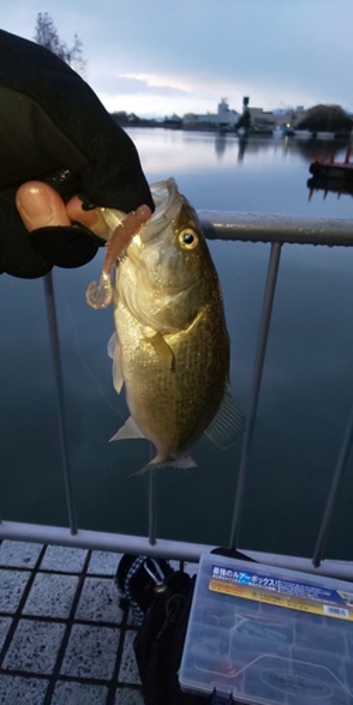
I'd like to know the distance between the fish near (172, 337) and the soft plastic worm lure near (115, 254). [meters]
About 0.054 m
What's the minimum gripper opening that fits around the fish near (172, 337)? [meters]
About 0.062 m
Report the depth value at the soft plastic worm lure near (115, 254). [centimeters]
About 31.5 cm
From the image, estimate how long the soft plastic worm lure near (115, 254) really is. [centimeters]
About 5.6 cm
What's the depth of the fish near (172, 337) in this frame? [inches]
About 13.1 in
